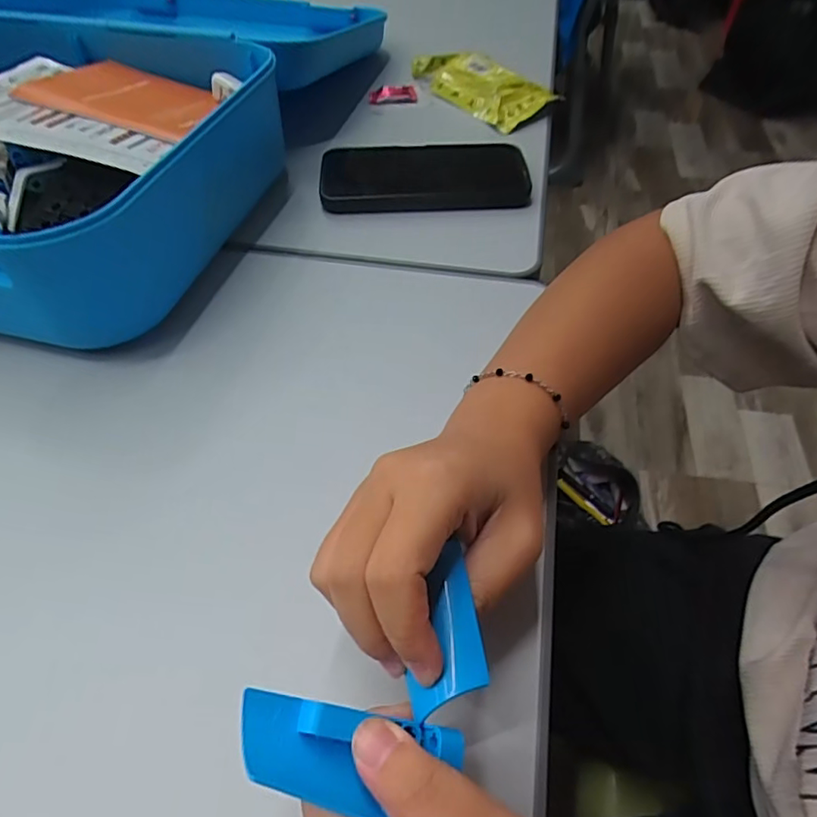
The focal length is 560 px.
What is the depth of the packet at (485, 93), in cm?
59.2
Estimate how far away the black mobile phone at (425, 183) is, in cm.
48.6
